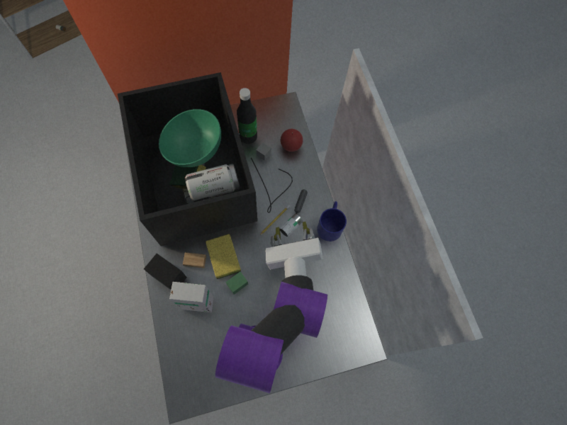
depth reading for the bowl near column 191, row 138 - 4.0 ft.
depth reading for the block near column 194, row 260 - 4.0 ft.
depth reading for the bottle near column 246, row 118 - 4.1 ft.
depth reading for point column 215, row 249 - 4.0 ft.
